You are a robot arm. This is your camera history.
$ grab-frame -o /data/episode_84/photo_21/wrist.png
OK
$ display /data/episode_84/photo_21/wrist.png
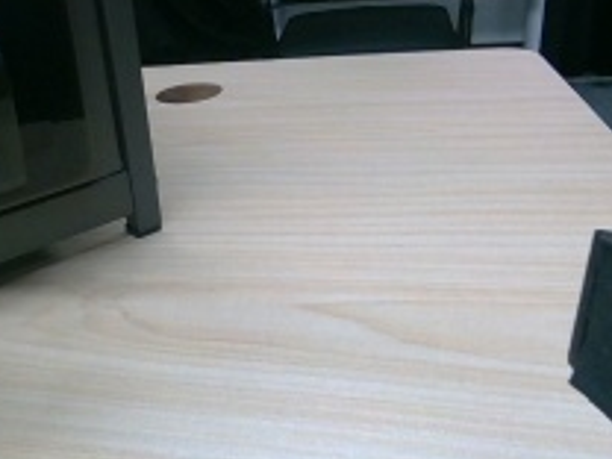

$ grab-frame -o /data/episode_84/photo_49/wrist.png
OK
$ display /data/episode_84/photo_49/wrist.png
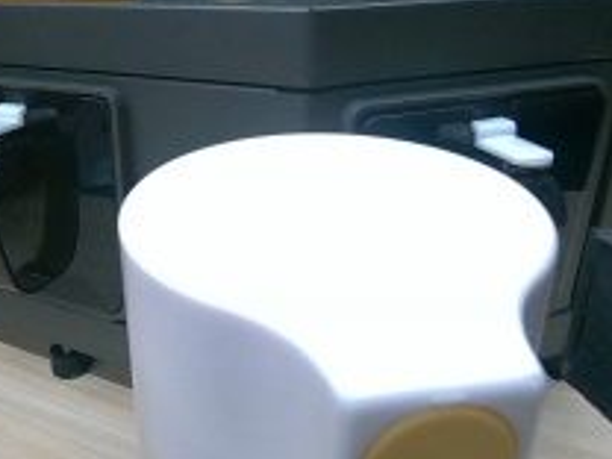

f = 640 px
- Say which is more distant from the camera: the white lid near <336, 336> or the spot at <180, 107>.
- That would be the spot at <180, 107>.
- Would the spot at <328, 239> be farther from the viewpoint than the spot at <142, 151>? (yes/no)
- No
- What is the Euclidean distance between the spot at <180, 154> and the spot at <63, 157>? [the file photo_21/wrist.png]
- 0.174 meters or so.
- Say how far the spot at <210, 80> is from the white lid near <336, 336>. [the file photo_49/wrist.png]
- Best guess: 0.119 meters.
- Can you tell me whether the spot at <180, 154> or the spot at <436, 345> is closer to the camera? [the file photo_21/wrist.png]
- It looks like the spot at <436, 345> is nearer.
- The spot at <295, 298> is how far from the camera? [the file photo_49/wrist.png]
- I'd say 0.069 meters.
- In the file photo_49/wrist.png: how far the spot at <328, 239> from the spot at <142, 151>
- It comes to 0.127 meters.
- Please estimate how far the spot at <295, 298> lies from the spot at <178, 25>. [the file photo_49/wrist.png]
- I get 0.119 meters.
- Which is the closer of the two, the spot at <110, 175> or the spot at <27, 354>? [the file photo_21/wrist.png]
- The spot at <27, 354>.
